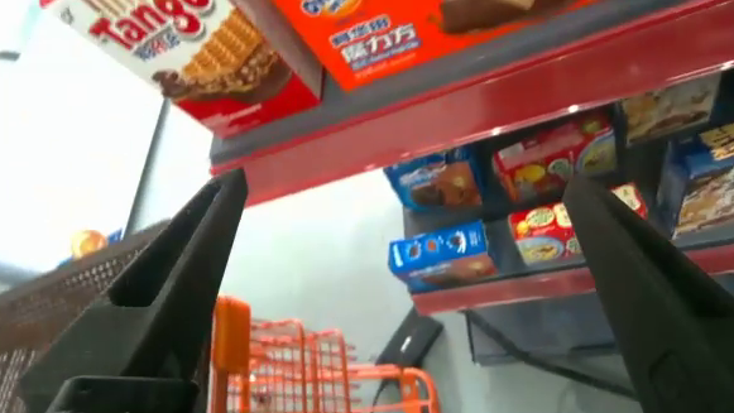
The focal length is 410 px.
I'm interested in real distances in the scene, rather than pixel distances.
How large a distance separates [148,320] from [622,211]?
11.1 cm

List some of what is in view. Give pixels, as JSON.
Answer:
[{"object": "orange wire cart", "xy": [303, 369]}]

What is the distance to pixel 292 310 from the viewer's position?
1.410 metres

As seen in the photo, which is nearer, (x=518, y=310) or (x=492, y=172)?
(x=492, y=172)

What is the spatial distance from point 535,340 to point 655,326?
980mm

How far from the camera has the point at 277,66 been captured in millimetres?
286

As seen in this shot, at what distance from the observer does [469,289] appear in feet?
2.080

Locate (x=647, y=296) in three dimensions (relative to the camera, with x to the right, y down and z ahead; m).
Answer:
(0.060, 0.019, 0.086)

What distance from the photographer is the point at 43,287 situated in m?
0.504

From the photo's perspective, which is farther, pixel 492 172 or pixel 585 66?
pixel 492 172

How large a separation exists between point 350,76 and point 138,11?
137 millimetres

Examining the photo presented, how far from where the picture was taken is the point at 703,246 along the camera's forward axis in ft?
1.667

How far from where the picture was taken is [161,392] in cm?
6.9

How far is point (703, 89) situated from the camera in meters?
0.511

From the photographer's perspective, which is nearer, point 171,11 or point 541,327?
point 171,11

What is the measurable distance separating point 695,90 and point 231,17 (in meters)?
0.565

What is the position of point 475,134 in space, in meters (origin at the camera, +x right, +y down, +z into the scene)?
(0.077, -0.051, 0.291)

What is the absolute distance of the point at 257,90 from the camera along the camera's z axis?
0.307 m
